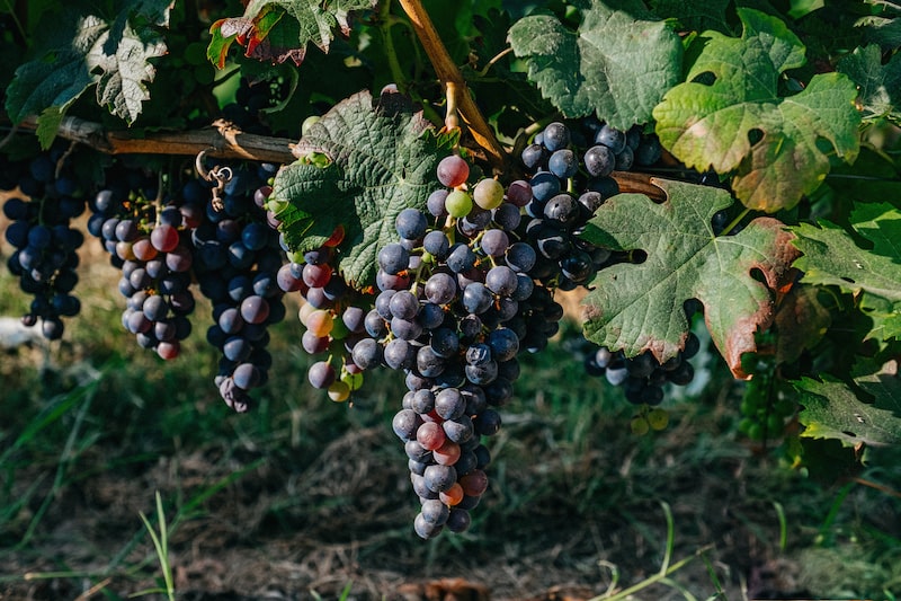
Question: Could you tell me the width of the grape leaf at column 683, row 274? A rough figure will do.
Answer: about 10 cm

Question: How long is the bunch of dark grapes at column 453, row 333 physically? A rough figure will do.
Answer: about 20 cm

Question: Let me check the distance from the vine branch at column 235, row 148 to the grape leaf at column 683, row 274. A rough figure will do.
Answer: about 27 cm

